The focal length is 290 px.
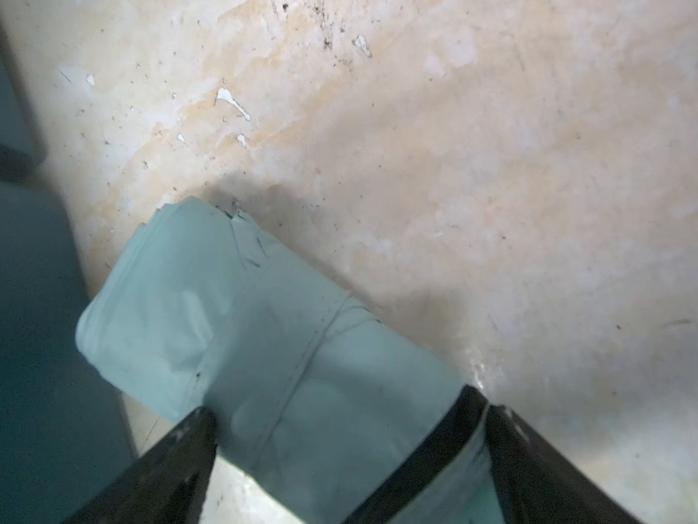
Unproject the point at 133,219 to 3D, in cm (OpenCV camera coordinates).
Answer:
(-10.2, -1.9, 13.4)

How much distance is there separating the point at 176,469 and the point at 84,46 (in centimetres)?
18.2

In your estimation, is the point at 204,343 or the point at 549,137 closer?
the point at 204,343

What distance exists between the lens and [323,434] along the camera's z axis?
8.7cm

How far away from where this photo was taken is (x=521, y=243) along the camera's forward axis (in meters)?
0.121

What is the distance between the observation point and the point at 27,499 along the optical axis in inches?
3.57

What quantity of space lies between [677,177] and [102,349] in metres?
0.217

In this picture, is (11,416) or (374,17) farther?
(374,17)

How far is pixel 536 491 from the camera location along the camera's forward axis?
0.074m

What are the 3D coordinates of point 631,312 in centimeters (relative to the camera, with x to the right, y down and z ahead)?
(10.9, 1.8, 11.7)

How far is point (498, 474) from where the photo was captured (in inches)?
3.59

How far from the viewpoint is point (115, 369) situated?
94mm

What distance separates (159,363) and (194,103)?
108 millimetres

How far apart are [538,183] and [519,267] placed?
0.033m

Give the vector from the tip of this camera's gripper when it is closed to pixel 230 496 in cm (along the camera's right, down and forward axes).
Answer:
(-4.9, 4.6, 3.1)

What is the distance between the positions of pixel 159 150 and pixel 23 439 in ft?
0.366

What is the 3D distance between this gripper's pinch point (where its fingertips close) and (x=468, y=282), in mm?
70

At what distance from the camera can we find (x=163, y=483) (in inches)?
2.92

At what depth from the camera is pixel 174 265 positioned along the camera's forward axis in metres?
0.093

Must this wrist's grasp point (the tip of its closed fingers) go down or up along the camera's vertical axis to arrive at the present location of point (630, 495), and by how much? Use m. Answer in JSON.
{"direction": "down", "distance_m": 0.034}

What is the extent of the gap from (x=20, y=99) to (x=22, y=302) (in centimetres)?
10.5

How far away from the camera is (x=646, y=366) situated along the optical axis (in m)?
0.116

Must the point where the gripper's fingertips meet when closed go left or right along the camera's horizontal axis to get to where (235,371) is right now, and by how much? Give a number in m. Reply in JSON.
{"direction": "left", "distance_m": 0.033}

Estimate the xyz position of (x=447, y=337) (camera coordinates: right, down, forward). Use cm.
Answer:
(4.0, 2.9, 12.2)
